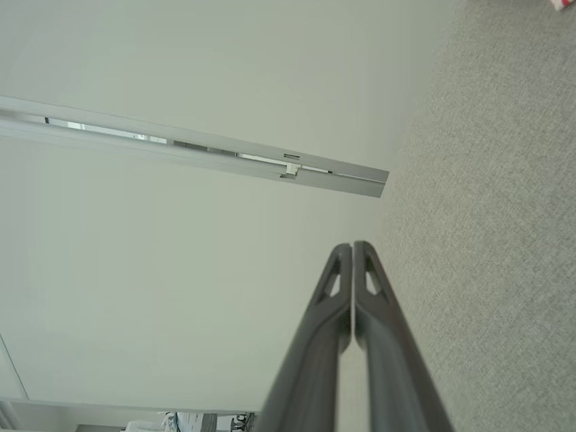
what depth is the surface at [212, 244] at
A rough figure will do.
The camera is 92 cm from the surface at [212, 244].
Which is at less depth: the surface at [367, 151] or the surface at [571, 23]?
The surface at [571, 23] is nearer the lens.
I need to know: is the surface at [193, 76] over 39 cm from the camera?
Yes
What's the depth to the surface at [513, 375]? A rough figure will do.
The surface at [513, 375] sits about 16 cm away.
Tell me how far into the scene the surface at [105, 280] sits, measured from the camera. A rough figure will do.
98 cm.
